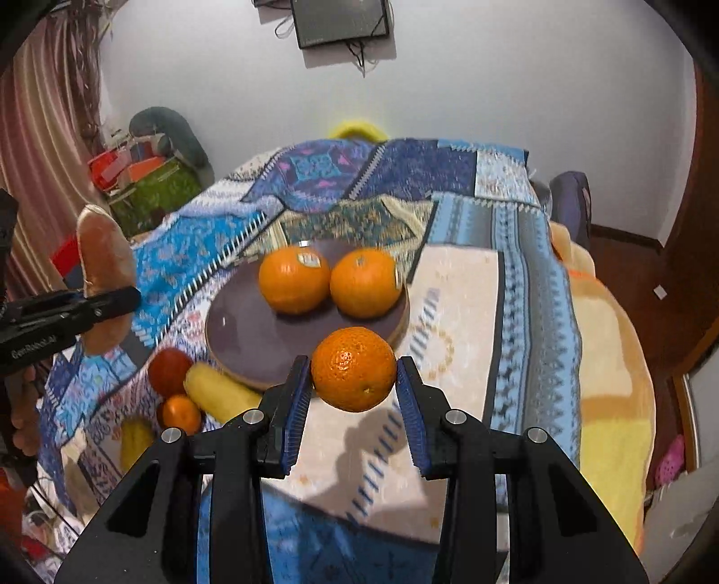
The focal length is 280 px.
Roughly how far is the plate at x=242, y=333 from pixel x=125, y=180 in the actual scene?
Answer: 146.8 cm
camera to the plate at x=242, y=333 longer than camera to pixel x=360, y=148? (yes/no)
Answer: no
How far is pixel x=550, y=111 away from pixel x=484, y=87?
Answer: roughly 34.6 cm
